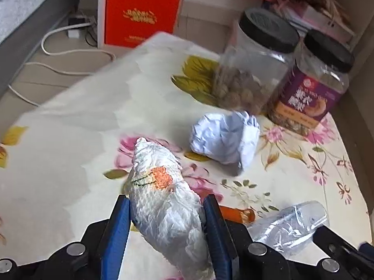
Question: I'm wondering whether the crumpled white paper ball at x=227, y=137 is less wide than 60 mm.
Answer: No

Question: Checking: how far is the crumpled white paper ball at x=227, y=137 from the crumpled white tissue wad at x=168, y=202, in millimeters?
Answer: 231

Question: From where this photo was taken, how far away is the crumpled white tissue wad at x=168, y=202, in millimeters?
Answer: 110

